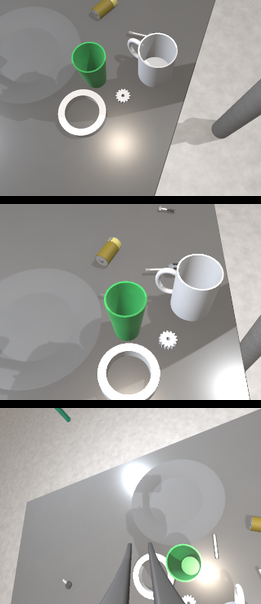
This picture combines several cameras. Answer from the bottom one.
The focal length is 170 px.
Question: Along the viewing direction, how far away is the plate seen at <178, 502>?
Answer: Its depth is about 47.9cm.

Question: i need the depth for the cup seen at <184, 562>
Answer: It's 41.6cm away.

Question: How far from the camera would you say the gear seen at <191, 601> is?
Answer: Somewhere near 37.3cm.

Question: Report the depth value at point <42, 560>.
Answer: 62.2cm or so.

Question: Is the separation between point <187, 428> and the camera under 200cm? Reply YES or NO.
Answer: YES

